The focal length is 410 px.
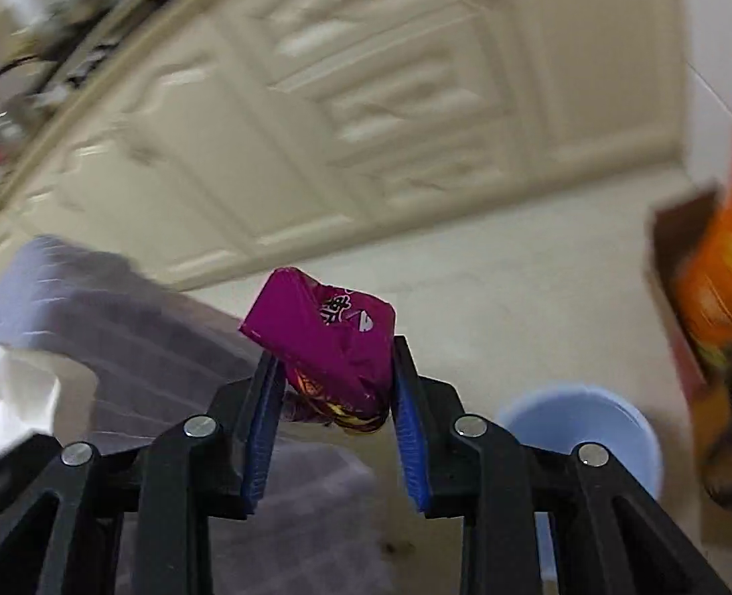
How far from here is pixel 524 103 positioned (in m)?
0.703

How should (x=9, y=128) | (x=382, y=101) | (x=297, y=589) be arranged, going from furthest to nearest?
(x=9, y=128), (x=382, y=101), (x=297, y=589)

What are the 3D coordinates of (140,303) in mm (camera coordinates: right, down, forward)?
(-198, 10, 327)

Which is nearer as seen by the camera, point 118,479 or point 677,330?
point 118,479

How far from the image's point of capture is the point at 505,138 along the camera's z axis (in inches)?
30.83

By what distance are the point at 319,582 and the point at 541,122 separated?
0.840 m

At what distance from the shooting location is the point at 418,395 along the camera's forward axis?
0.319ft

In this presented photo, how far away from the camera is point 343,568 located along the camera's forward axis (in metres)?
0.300

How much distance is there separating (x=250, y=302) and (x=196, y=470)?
4.034ft

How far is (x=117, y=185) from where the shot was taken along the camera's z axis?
974mm

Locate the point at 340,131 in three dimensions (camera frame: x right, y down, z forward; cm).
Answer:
(-5.0, -34.1, 80.4)

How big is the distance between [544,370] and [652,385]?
9.10 inches

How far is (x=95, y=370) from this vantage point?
10.63 inches

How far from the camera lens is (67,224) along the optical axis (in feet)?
3.762

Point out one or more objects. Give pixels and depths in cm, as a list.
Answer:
- blue bin (595, 429): 53.7 cm
- magenta wrapper (327, 342): 10.6 cm

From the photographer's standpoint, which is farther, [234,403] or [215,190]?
[215,190]

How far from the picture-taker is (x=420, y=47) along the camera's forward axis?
24.62 inches

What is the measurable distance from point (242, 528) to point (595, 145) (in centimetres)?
92.2
